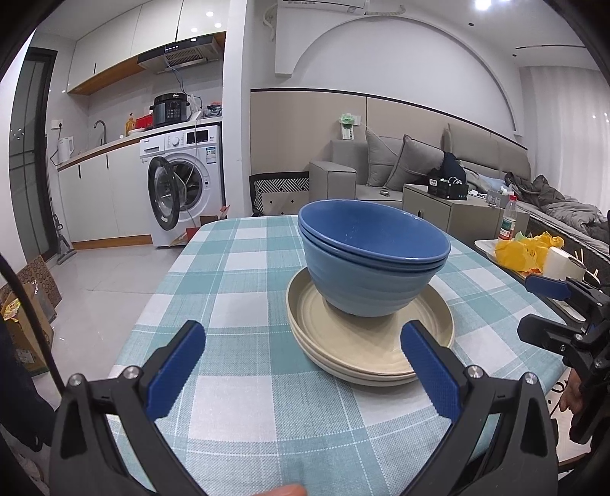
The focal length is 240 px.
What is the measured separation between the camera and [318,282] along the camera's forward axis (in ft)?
0.747

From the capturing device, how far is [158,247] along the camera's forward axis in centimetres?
159.6

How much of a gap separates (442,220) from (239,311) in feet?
3.006

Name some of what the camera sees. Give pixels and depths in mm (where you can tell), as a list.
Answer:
- bottle [507, 223]
- teal checked table [229, 275]: 386 mm
- washing machine [183, 195]
- sofa [400, 172]: 1568 mm
- yellow bag [528, 248]

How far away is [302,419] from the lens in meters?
0.164

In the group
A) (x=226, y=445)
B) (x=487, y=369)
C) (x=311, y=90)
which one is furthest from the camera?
(x=311, y=90)

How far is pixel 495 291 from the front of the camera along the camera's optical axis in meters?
0.322

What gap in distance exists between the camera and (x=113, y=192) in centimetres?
140.3

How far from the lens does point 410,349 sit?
98mm

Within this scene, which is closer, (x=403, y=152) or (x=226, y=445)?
(x=226, y=445)

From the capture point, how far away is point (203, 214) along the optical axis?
150.5cm

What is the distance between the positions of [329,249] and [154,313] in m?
0.265

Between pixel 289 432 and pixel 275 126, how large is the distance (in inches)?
82.53

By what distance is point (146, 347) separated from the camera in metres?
0.221

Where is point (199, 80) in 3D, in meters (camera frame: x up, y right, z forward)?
(1.586, -0.956, 1.553)

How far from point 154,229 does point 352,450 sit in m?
1.824

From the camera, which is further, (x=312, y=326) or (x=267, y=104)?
(x=267, y=104)

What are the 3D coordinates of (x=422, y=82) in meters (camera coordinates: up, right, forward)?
(1.764, 1.224, 1.693)
